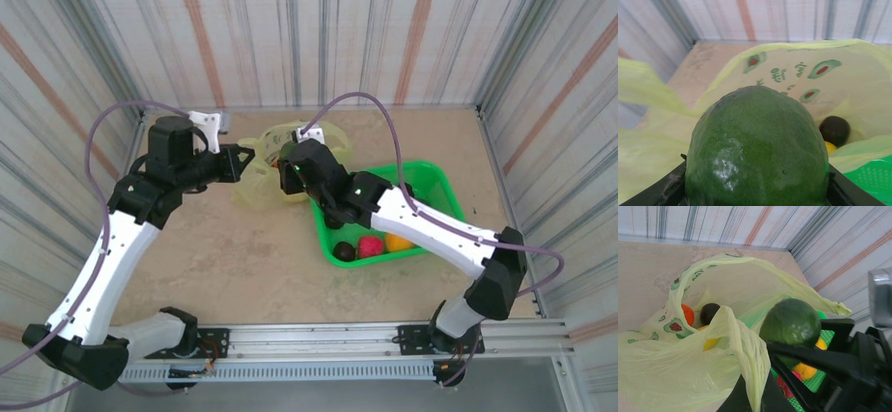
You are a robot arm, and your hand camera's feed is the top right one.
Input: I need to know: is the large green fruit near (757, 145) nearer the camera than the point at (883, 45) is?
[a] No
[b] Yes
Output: [b]
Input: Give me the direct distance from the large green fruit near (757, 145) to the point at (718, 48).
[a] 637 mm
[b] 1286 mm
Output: [a]
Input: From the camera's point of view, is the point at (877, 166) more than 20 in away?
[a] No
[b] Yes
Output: [a]
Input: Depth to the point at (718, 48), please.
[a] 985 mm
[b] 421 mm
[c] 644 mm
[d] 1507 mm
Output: [c]
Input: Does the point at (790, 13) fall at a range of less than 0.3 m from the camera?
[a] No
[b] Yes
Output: [a]
